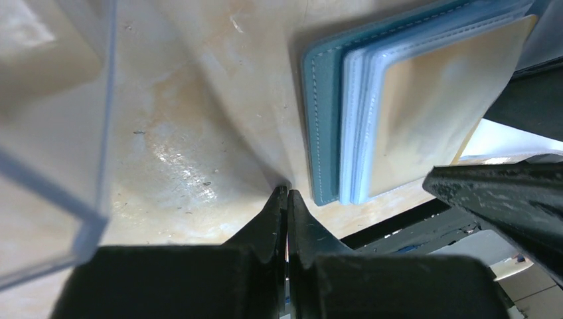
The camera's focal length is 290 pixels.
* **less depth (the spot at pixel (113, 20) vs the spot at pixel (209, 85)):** the spot at pixel (113, 20)
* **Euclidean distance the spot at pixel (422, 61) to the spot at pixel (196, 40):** 71mm
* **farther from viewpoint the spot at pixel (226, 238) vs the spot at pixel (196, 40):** the spot at pixel (226, 238)
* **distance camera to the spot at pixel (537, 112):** 118mm
